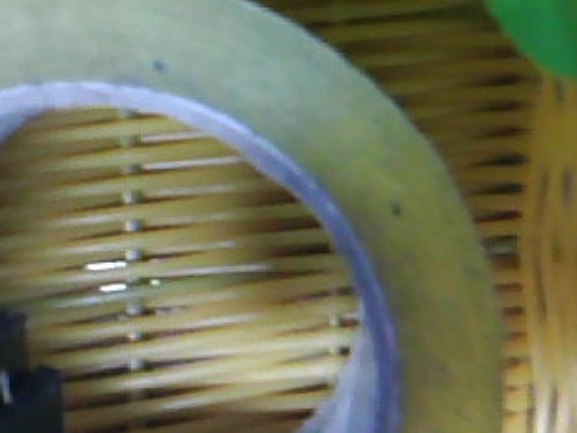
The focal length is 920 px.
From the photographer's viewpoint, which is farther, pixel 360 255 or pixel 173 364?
pixel 173 364

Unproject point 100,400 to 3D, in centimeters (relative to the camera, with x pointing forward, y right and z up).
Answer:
(18.3, -3.6, -3.5)

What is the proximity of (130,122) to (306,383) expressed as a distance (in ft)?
0.20

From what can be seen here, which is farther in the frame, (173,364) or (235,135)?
(173,364)

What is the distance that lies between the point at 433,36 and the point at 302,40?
0.06 metres

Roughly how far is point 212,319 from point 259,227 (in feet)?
0.07

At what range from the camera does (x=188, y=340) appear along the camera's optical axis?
17.9 cm

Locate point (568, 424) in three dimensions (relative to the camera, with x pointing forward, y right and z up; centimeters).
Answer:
(16.7, 5.0, -3.7)

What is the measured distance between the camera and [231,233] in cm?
17.4

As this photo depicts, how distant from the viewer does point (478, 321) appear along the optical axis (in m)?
0.12

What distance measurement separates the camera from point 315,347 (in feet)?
0.58

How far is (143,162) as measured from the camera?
17.2 cm

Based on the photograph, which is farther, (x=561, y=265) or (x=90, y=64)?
(x=561, y=265)

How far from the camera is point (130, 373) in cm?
18.1

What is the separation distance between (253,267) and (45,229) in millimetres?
39

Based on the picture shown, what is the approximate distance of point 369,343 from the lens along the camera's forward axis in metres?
0.13

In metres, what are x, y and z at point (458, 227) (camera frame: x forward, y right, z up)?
(0.120, 0.022, -0.001)

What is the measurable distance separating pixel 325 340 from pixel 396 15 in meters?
0.06

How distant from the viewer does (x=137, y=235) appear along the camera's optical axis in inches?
6.88

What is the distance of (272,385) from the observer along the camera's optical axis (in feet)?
0.59
